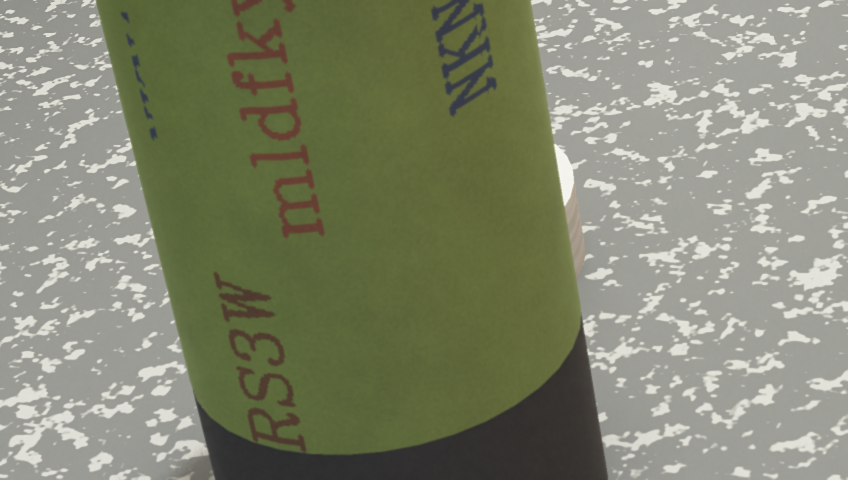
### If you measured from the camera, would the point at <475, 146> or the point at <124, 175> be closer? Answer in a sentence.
I'd say the point at <475, 146>.

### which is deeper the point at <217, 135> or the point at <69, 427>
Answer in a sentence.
The point at <69, 427> is the farther one.

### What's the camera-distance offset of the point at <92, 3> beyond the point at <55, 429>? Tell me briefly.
By about 17.9 centimeters.

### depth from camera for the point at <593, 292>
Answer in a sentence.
The camera is 64.0 centimeters from the point at <593, 292>.

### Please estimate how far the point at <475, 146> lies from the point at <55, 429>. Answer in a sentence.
I get 15.8 centimeters.

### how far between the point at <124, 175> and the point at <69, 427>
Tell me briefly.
Around 10.8 centimeters.

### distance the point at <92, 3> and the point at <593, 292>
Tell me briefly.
Best guess: 22.4 centimeters.

